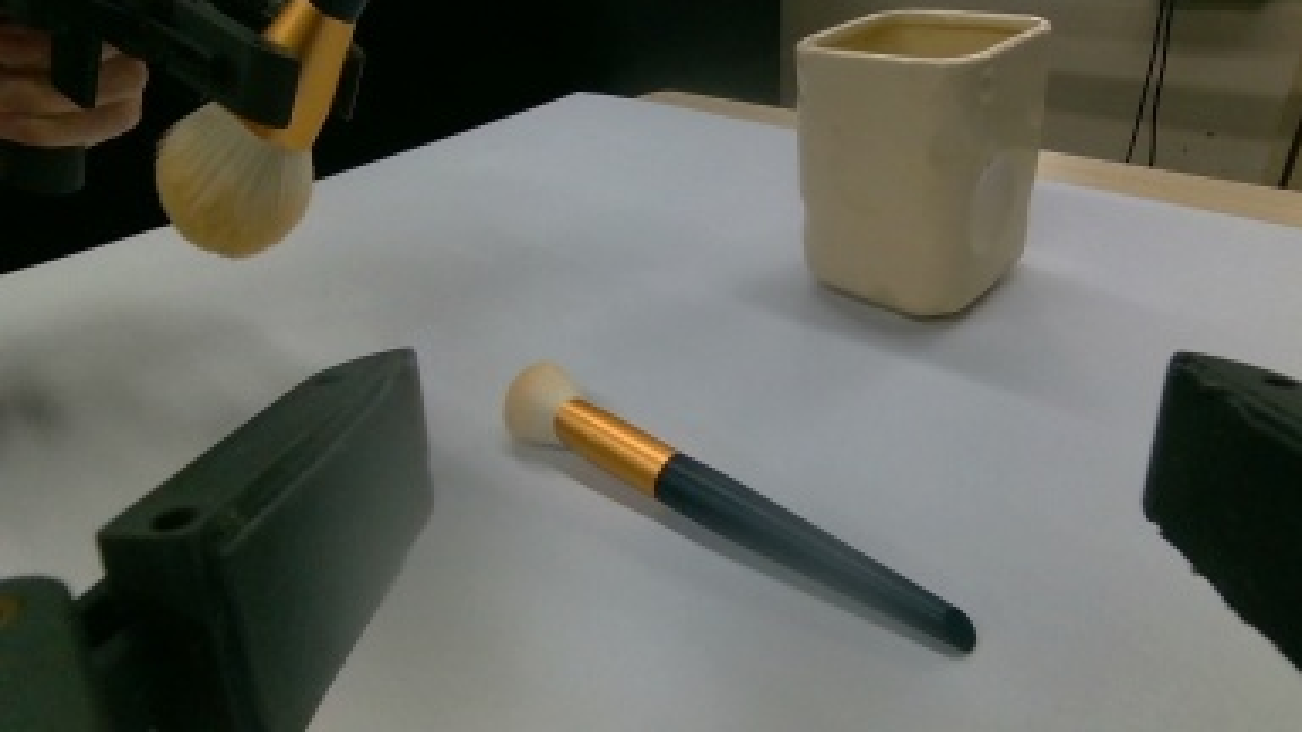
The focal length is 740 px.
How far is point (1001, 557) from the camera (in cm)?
20.7
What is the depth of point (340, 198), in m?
0.52
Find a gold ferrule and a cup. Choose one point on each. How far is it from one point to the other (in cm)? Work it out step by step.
Gold ferrule: pixel (595, 435), depth ~ 24.4 cm
Cup: pixel (920, 79), depth ~ 25.5 cm
Difference across the image ~ 16.5 cm
Depth difference = 25.5 - 24.4 = 1.1 cm
Total distance = sqrt(difference across the image**2 + depth difference**2) = sqrt(16.5**2 + 1.1**2) = 16.5 cm
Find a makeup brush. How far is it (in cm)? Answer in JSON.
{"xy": [550, 418], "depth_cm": 25.1}
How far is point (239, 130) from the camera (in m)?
0.23
